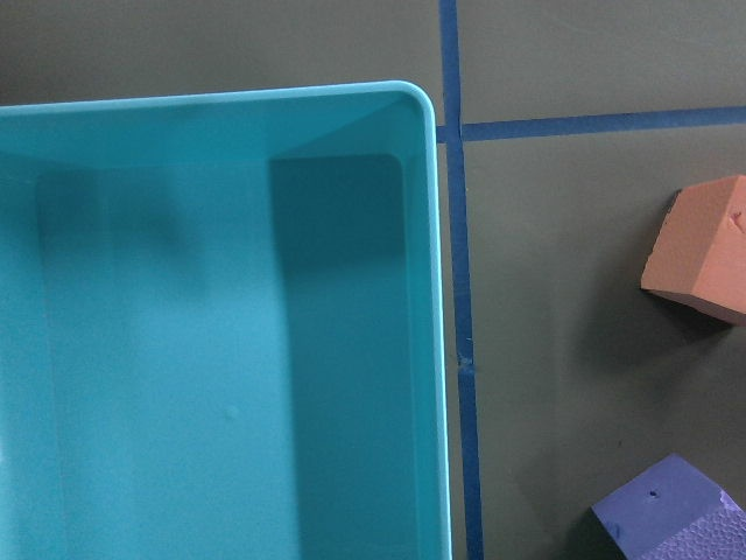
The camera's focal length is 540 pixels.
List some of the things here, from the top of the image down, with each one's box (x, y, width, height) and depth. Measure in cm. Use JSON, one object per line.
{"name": "blue plastic bin", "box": [0, 82, 450, 478], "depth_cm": 33.0}
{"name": "orange foam block", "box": [641, 175, 105, 151], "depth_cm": 26.8}
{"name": "purple foam block", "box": [593, 455, 153, 105], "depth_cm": 28.8}

